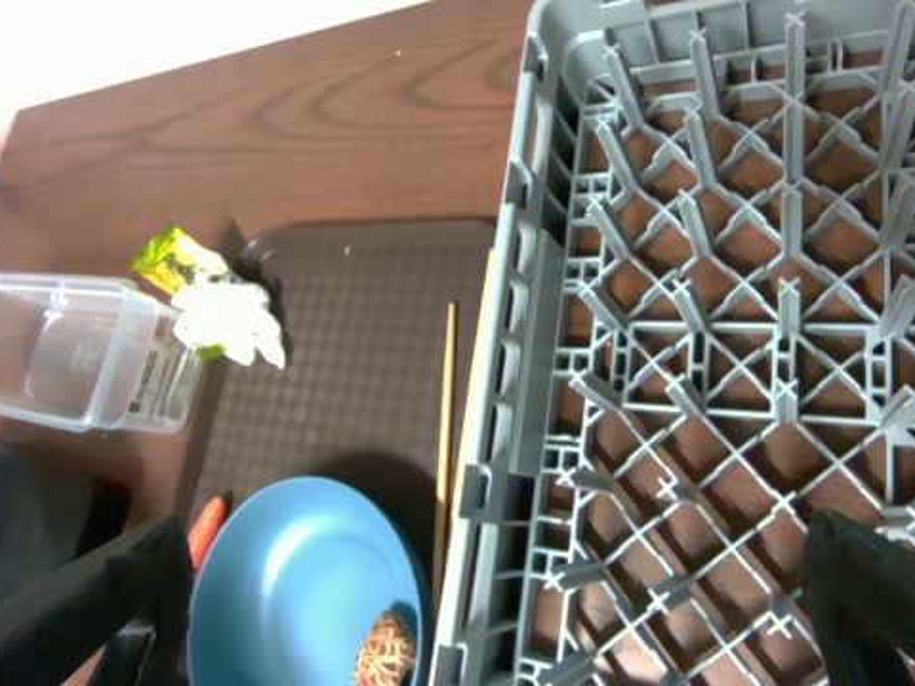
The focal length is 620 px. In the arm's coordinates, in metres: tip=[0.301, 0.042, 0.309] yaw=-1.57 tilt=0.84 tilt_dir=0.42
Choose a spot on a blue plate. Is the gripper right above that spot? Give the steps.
Blue plate: at (309, 568)
Going straight down, the gripper lands at: (718, 551)
Error right in the image ≈ -0.308 m
Error up in the image ≈ -0.016 m
Image right, in the arm's axes = (cos(yaw), sin(yaw)) = (cos(-1.57), sin(-1.57)) = (0.001, -1.000)
Image up, in the arm's axes = (-sin(yaw), cos(yaw)) = (1.000, 0.001)
Move = error right · image right + error up · image up = -0.308 · (0.001, -1.000) + (-0.016) · (1.000, 0.001) = (-0.016, 0.308) m
Target = tip + move = (0.301, 0.042) + (-0.016, 0.308) = (0.285, 0.350) m
Distance to move = √((-0.016)² + 0.308²) = 0.308 m
Lined up (within 0.02 m)? 0.308 ≥ 0.02, so no
